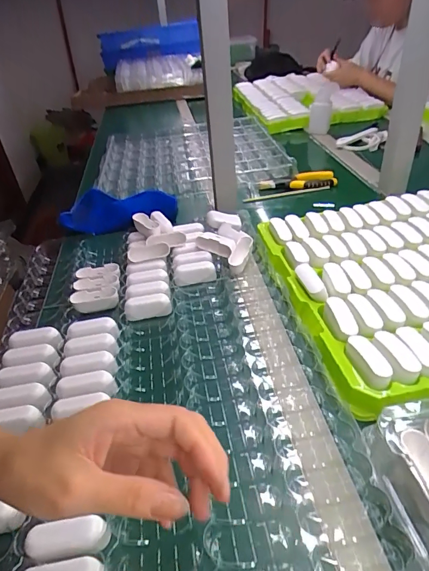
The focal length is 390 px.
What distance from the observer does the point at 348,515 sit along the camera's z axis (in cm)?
32.3

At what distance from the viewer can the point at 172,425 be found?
0.229 meters

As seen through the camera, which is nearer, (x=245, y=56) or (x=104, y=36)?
(x=104, y=36)

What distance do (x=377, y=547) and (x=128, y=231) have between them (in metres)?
0.566

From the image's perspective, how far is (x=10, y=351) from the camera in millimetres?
477

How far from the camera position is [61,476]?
207 mm

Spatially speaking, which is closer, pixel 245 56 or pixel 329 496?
pixel 329 496

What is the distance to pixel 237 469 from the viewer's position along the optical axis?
14.22 inches

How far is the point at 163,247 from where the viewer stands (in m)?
0.603

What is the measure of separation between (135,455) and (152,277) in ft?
1.140

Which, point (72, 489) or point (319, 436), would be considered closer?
point (72, 489)

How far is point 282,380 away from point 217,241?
0.259 m

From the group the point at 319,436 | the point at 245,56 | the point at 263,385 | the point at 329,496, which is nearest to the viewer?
the point at 329,496

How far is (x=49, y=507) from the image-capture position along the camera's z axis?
0.205m

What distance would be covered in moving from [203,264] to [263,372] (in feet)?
0.685

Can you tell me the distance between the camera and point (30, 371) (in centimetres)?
45.3

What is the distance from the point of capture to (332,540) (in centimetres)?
31.0

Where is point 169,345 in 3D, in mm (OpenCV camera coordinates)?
(-59, 78, 500)

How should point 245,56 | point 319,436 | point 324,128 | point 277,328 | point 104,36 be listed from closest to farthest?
point 319,436 < point 277,328 < point 324,128 < point 104,36 < point 245,56

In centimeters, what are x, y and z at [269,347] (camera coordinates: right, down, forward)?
(6.8, 7.7, 47.7)

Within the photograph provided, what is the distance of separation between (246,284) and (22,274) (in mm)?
1169

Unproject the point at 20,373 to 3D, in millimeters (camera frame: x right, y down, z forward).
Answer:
(-226, 102, 449)

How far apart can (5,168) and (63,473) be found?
2513 millimetres
